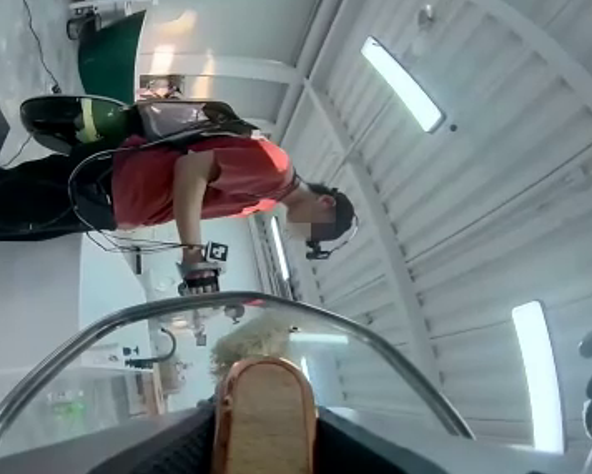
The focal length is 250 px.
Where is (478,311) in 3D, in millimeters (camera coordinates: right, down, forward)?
(1399, 510, 1665)

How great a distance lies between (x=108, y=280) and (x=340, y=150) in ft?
8.671

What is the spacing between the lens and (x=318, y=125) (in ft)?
11.874

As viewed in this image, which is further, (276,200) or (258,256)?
(258,256)

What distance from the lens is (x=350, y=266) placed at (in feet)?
10.231

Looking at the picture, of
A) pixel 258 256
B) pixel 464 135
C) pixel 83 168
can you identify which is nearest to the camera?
pixel 83 168

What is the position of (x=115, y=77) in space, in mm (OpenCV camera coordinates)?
(-1726, -1705, 2007)

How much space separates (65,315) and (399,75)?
256.6 centimetres

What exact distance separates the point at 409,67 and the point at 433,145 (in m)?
0.811

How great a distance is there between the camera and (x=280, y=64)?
3.336 metres

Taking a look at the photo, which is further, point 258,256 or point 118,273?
point 258,256

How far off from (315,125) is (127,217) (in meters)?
3.518

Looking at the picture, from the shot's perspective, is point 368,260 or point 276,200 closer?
point 276,200

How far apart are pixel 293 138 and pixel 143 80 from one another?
2.411m

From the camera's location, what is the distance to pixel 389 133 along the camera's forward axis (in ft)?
8.112

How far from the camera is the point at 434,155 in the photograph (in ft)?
6.646

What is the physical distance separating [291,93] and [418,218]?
274.8cm

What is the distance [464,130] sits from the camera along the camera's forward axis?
5.750 feet

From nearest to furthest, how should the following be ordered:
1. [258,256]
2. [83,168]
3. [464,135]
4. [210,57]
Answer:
[83,168] → [464,135] → [210,57] → [258,256]

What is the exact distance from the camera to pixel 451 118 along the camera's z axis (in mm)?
1840

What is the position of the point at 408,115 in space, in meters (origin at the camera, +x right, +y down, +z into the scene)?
(1.047, -1.147, 2.237)

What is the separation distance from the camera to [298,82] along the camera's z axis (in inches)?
140.67

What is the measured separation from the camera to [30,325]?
0.573 m
